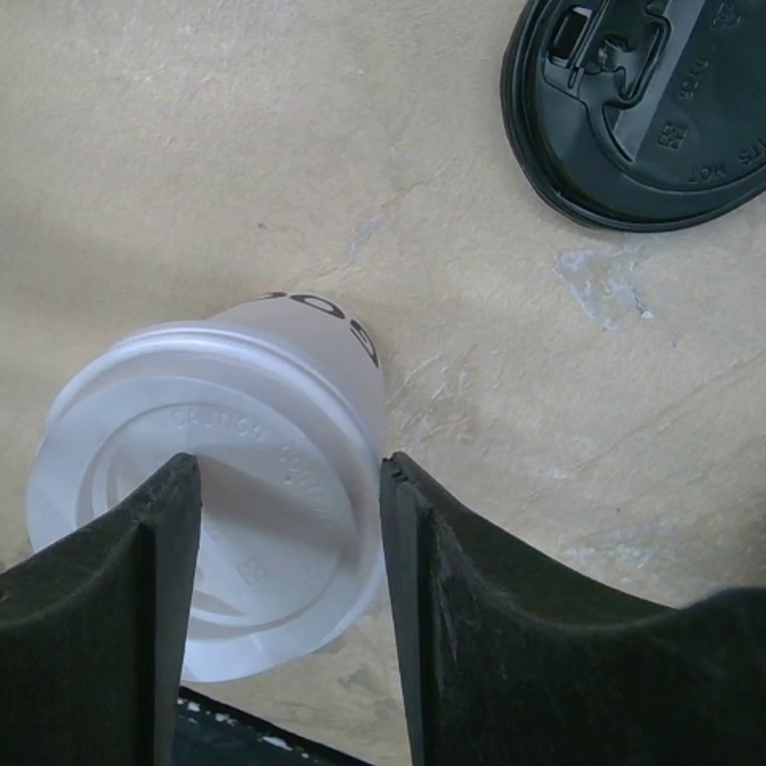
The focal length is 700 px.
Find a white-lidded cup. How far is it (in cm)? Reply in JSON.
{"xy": [243, 390], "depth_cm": 14.5}
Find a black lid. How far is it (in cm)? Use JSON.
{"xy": [671, 94], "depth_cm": 19.1}
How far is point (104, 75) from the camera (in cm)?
24.2
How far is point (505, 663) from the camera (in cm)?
6.1
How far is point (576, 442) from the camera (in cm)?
25.3
